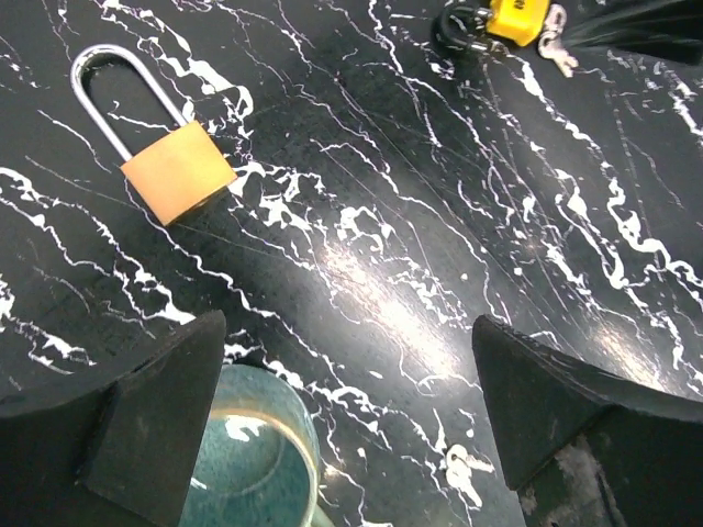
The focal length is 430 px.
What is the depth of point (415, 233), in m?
0.327
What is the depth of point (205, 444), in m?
0.282
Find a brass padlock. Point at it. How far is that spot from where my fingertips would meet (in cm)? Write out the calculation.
Where the fingertips would meet: at (347, 323), depth ≈ 14.9 cm
Brass padlock: at (177, 172), depth ≈ 26.8 cm
Ahead = object depth - fingertip depth = 26.8 - 14.9 = 11.9 cm
Right of the fingertips ≈ -10.9 cm
Down from the fingertips ≈ -7.9 cm
Straight-line distance = √(ahead² + right² + down²) = √(11.9² + (-10.9)² + (-7.9)²) = 18.0 cm
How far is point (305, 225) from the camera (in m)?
0.306
